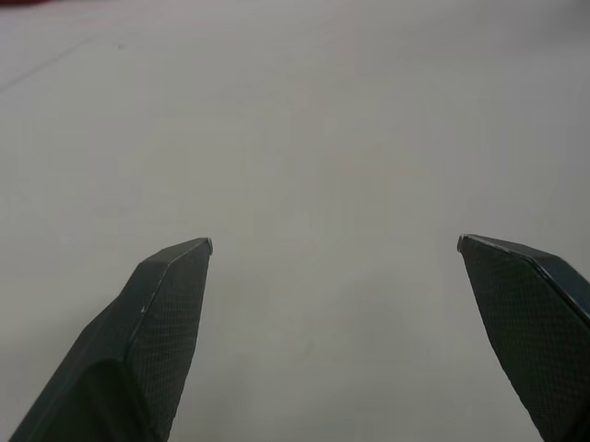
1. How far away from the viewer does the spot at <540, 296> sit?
The depth is 6.7 centimetres.
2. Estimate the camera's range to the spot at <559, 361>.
6.3 centimetres, roughly.
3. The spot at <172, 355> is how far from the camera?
7.0 centimetres, roughly.
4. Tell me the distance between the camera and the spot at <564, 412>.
The camera is 6.2 centimetres from the spot at <564, 412>.
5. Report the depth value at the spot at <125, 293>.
Estimated at 6.6 centimetres.
